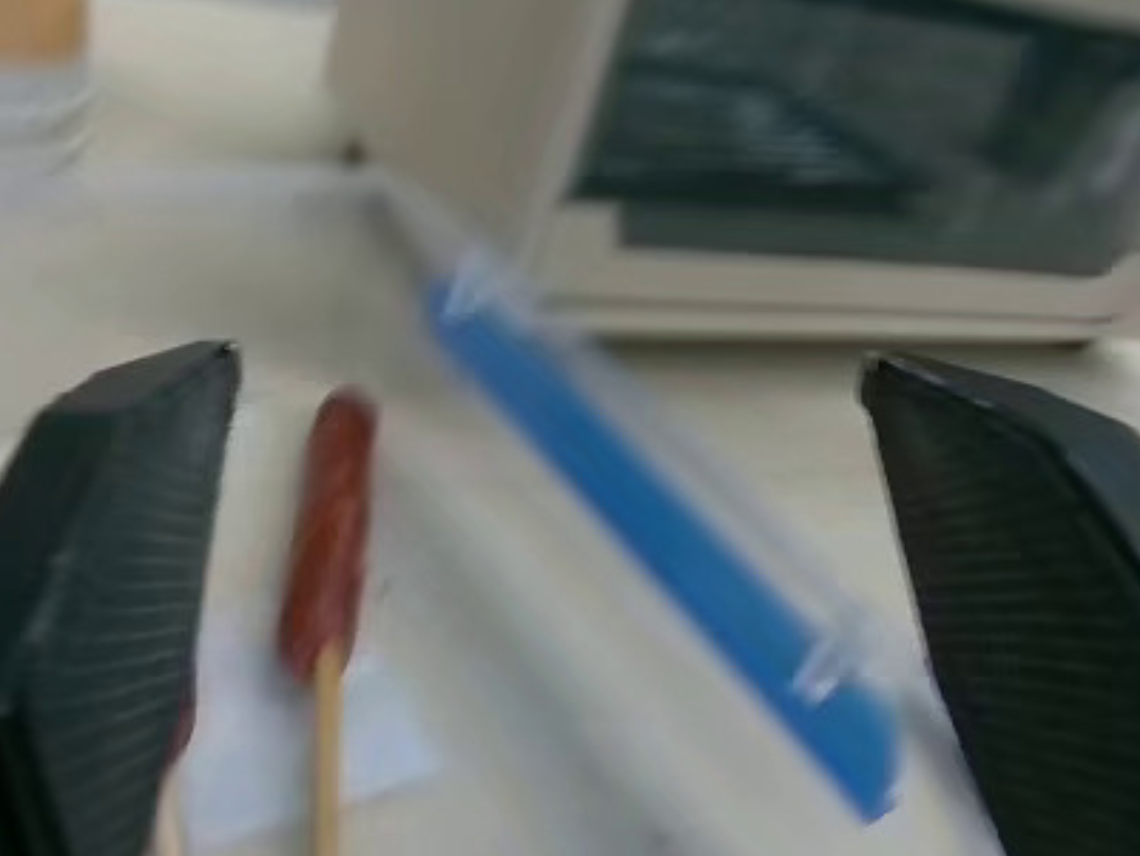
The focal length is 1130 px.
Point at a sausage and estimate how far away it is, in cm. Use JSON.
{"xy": [319, 612], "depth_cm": 21.9}
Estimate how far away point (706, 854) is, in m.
0.199
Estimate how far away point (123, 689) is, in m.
0.073
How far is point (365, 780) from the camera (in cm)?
19.8
